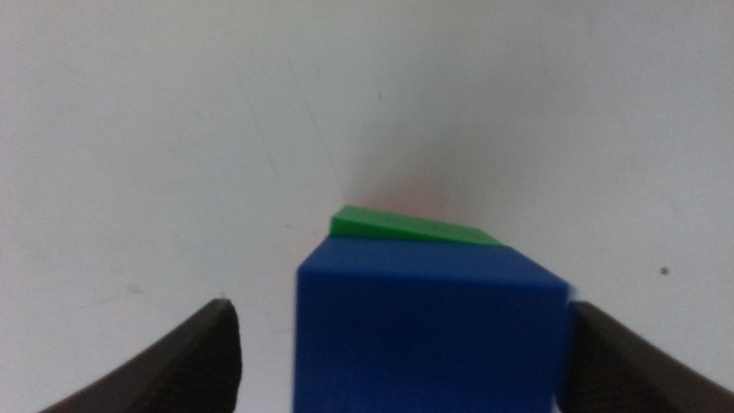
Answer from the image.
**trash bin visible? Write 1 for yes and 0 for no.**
0

**What is the Euclidean distance between the blue cube @ (430, 334) and the point at (684, 290)? A rough figure will do.**
7 in.

